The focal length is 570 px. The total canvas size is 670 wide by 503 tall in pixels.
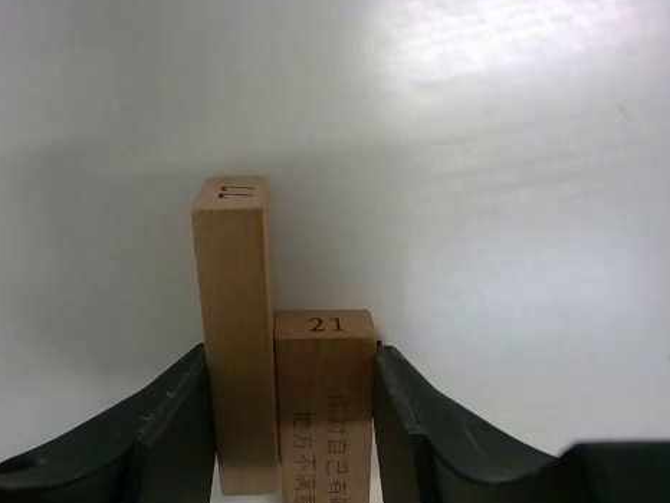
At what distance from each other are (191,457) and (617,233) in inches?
4.46

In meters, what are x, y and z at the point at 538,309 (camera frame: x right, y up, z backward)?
(0.053, -0.015, -0.148)

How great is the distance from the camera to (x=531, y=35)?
12.5cm

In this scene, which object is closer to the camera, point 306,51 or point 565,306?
point 306,51

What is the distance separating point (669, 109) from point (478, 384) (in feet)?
0.27

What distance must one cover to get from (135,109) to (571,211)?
0.345ft

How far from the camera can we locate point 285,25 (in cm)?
12.1

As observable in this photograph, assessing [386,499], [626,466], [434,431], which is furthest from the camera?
[386,499]

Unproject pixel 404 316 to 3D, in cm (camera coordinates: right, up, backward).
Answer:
(1.8, -1.7, -14.7)

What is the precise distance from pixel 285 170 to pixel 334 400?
0.06 meters

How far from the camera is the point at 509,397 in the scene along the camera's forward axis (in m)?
0.16

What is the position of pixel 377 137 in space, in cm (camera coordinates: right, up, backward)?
(1.0, 2.6, -13.1)

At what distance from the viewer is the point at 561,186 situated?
0.449 feet

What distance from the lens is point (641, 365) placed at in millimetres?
156

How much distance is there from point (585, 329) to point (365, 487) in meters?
0.07

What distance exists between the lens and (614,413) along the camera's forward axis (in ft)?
0.53

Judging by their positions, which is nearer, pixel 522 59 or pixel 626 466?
pixel 626 466

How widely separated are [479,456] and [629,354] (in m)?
0.10

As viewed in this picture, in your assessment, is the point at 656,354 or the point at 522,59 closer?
the point at 522,59

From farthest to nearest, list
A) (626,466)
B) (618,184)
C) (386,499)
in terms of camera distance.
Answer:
(618,184) > (386,499) > (626,466)

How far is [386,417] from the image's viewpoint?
0.365 ft

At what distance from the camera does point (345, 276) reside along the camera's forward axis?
142 mm

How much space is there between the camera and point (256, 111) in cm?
12.7
